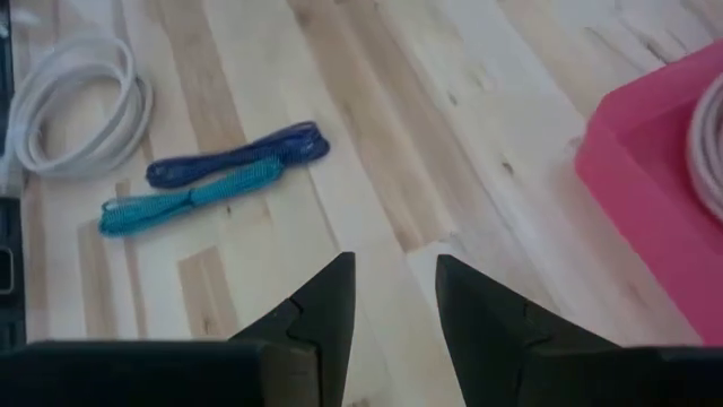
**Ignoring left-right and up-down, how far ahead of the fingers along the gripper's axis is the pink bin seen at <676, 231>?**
91 mm.

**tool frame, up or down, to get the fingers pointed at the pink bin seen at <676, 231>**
Down.

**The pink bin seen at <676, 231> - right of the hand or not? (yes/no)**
Yes.

